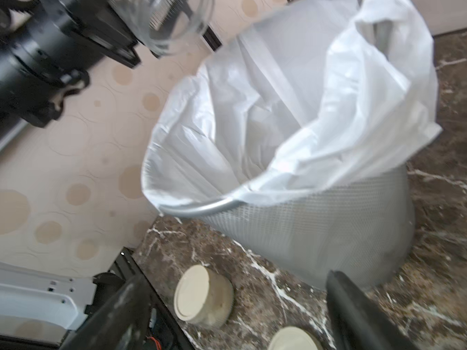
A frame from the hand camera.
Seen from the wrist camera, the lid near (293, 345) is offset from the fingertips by 7.2 centimeters to the right.
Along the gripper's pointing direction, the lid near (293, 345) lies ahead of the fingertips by 10.8 centimeters.
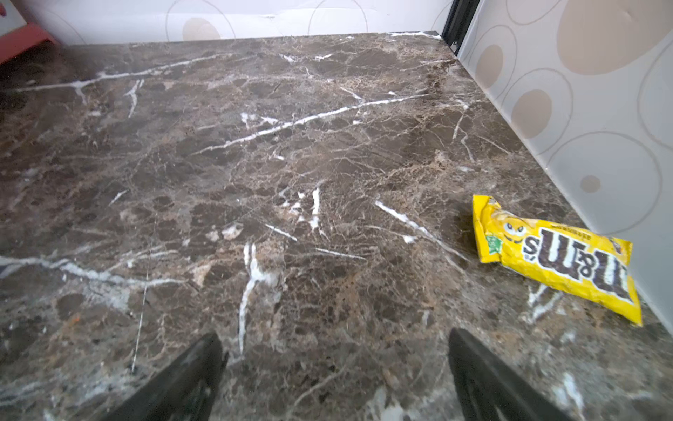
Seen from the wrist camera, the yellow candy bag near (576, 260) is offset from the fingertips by 16.7 centimeters to the right.
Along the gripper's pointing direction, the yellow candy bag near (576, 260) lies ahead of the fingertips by 7.1 centimeters.
